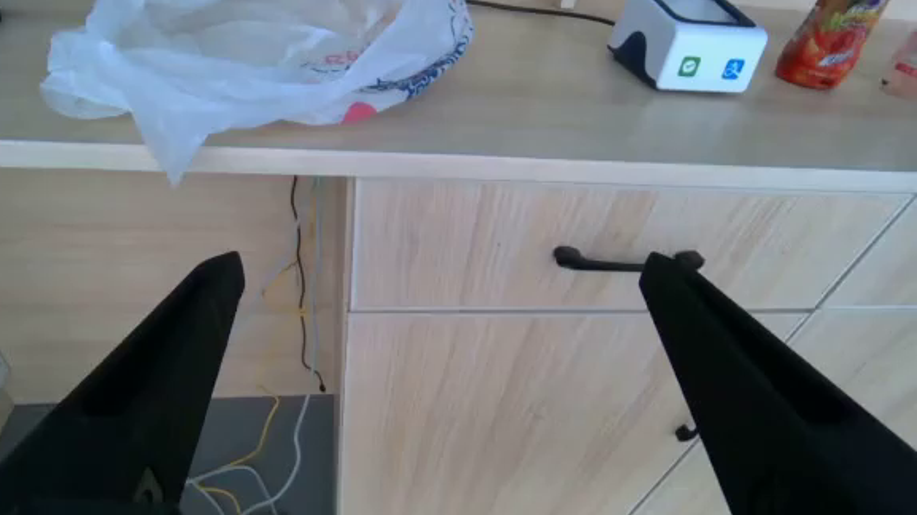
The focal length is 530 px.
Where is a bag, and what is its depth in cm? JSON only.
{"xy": [215, 62], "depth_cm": 32.7}
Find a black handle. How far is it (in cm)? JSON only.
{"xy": [569, 258], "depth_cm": 42.9}
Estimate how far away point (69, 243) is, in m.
0.940
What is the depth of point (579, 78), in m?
0.500
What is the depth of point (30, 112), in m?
0.352
